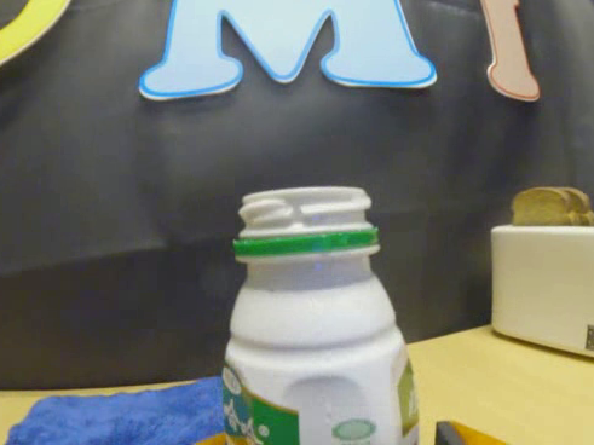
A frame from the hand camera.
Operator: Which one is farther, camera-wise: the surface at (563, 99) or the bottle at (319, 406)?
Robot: My answer is the surface at (563, 99).
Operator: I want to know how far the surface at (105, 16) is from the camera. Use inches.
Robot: 16 in, roughly.
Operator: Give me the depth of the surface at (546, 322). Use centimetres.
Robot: Its depth is about 41 cm.
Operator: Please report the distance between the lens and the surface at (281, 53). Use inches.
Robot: 18 in.
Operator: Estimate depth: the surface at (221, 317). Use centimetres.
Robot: Roughly 46 cm.
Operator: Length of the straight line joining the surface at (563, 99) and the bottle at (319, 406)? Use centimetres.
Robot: About 81 cm.
